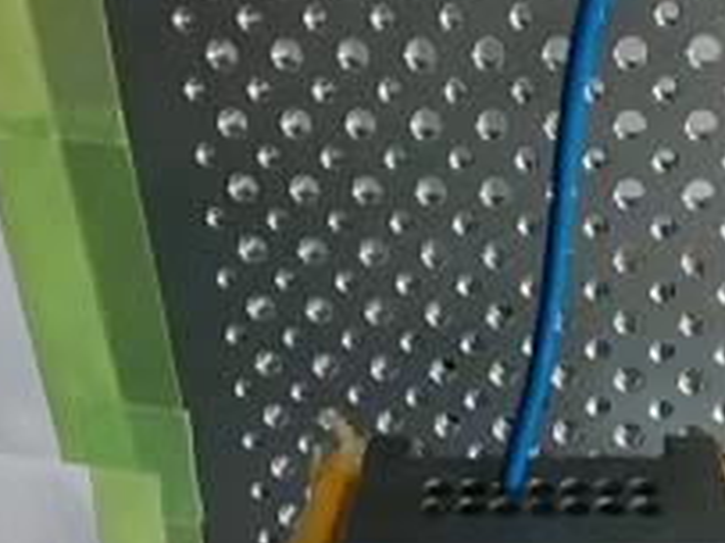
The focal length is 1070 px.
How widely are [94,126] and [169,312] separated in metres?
0.063

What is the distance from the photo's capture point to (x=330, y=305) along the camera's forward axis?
13.81 inches

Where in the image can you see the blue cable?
(555, 241)

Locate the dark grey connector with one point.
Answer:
(548, 516)

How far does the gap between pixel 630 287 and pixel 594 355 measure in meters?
0.026

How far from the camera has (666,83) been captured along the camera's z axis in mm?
296

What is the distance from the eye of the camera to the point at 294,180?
338 mm

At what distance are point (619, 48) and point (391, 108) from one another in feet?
0.226

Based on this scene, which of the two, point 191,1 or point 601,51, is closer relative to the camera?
point 601,51

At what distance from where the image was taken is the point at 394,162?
12.88 inches

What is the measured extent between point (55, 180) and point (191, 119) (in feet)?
0.175

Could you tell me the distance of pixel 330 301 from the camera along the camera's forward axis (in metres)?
0.350

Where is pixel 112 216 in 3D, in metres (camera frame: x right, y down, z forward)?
(-0.079, -0.017, 0.362)

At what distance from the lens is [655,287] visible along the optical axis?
31.8 cm

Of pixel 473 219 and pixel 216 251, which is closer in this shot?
pixel 473 219

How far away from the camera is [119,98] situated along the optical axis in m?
0.346

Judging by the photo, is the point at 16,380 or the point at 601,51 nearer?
the point at 601,51

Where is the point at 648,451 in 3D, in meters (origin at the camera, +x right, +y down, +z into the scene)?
(0.092, 0.058, 0.336)

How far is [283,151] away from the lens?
1.103ft
